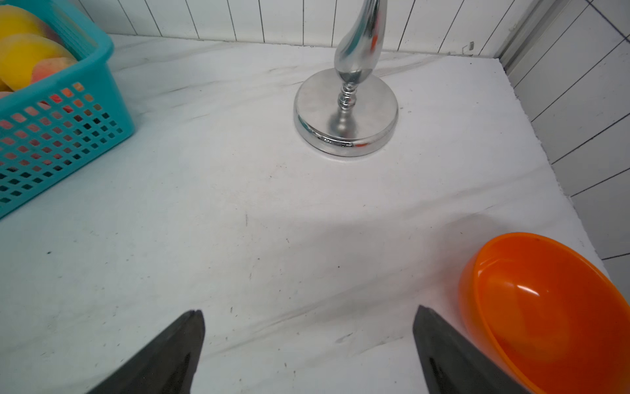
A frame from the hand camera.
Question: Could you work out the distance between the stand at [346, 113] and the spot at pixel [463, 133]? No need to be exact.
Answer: 17 centimeters

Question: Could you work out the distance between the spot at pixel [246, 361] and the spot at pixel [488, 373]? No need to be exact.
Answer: 18 centimeters

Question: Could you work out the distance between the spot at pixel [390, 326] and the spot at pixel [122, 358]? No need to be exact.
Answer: 24 centimeters

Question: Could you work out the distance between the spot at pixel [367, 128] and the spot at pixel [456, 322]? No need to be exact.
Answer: 21 centimeters

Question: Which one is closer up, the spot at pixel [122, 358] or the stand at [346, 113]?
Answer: That's the spot at pixel [122, 358].

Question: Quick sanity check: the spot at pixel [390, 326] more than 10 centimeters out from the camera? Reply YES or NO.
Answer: YES.

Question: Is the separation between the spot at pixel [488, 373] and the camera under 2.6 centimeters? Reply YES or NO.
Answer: NO.

